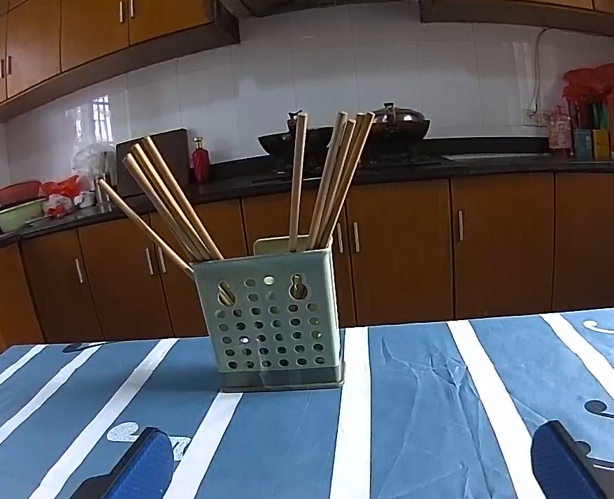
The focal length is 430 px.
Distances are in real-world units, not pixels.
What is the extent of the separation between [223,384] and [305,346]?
0.338 feet

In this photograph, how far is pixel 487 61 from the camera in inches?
72.41

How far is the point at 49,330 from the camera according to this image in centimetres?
179.9

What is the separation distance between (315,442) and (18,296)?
1.908m

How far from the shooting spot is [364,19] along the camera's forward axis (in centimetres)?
187.6

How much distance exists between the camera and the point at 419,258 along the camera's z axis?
1530mm

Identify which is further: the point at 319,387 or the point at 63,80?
the point at 63,80

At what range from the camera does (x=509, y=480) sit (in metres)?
0.247

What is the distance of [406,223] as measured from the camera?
1.508m

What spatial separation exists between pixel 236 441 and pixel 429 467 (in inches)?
6.50

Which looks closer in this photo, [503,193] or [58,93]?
[503,193]

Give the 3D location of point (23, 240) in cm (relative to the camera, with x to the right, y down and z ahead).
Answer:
(-132.6, -8.7, 170.3)

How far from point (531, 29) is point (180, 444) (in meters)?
2.282

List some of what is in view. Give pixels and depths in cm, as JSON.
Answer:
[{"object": "holder", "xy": [274, 319], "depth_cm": 40.2}]

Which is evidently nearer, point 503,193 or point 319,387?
point 319,387

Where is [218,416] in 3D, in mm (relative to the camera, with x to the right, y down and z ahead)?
(-87, 157, 385)

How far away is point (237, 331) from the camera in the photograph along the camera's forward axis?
1.347 feet

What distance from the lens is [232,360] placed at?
42.1cm
